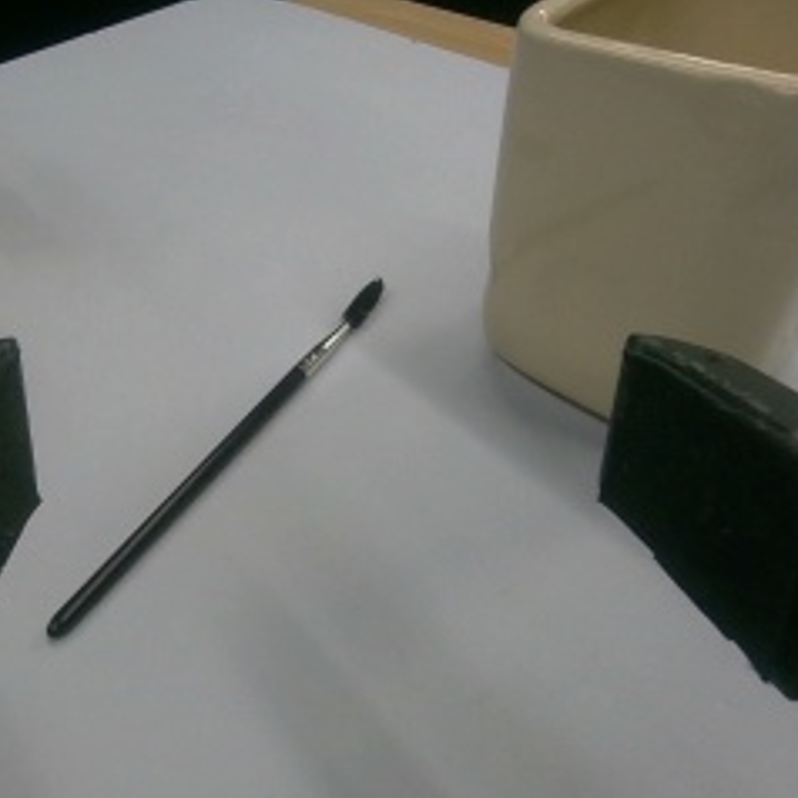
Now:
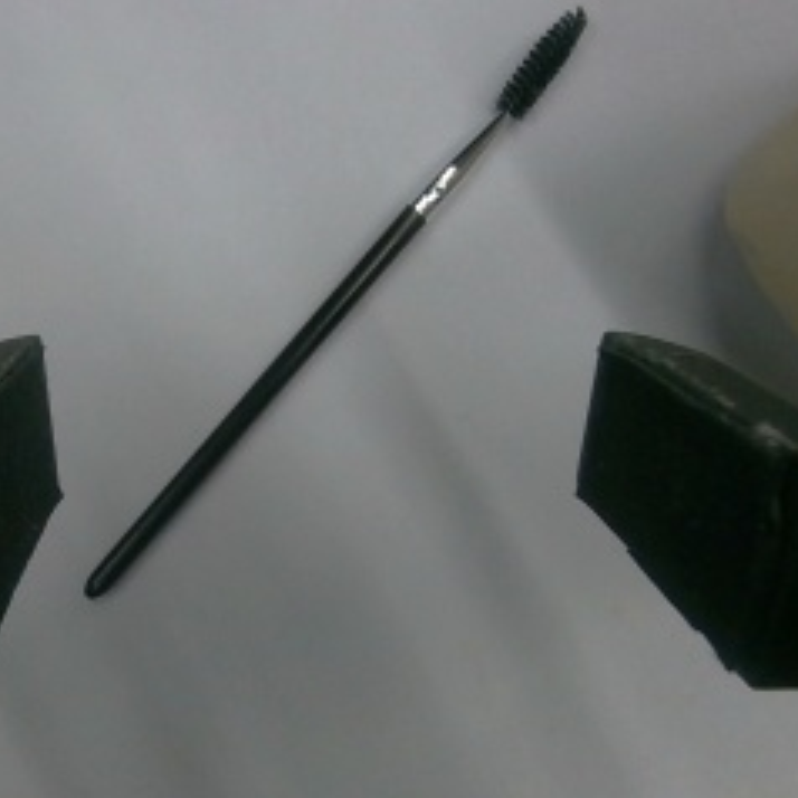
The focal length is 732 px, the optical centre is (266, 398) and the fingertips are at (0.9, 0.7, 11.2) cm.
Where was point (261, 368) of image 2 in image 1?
[197, 462]
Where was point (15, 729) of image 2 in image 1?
out of view
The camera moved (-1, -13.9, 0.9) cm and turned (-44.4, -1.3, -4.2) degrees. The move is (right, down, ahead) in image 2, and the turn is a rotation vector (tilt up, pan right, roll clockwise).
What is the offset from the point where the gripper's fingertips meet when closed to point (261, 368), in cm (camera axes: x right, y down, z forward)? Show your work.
Match in image 1: (197, 462)
Lens distortion: small
Without the rotation = (197, 462) rotated by (44.4, 1.3, 4.2) degrees = (217, -209)
Shift in y = -209 − 368 = -577 px
Pixels from centre = -209 − 398 = -607 px
Depth = (focal length × move down − pixels from centre × move ahead) ÷ shift = (732 × (-13.9) − (-607) × 0.9) ÷ (-577) = (-10174.8 − (-546.3)) ÷ (-577) = -9628.5 ÷ (-577) = 16.7 cm
Right of the camera = (x − centre x) × depth ÷ focal length = (261 − 266) × 16.7 ÷ 732 = -0.1 cm
Down from the camera = (y − centre y) × depth ÷ focal length = (368 − 398) × 16.7 ÷ 732 = -0.7 cm
From the fingertips = (right, down, depth) − fingertips = (-0.1, -0.7, 16.7) − (0.9, 0.7, 11.2) = (-1.0, -1.4, 5.5) cm
Would the fingertips close on that exact spot? no
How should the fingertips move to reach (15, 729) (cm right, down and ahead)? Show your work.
Match in image 1: out of view, so can't triangulate
Estimated depth ≈ 17.3 cm
Right of the camera = (x − centre x) × depth ÷ focal length = (15 − 266) × 17.3 ÷ 732 = -5.9 cm
Down from the camera = (y − centre y) × depth ÷ focal length = (729 − 398) × 17.3 ÷ 732 = 7.8 cm
From the fingertips = (right, down, depth) − fingertips = (-5.9, 7.8, 17.3) − (0.9, 0.7, 11.2) = (-6.8, 7.1, 6.1) cm
Would the fingertips close on that exact spot? no
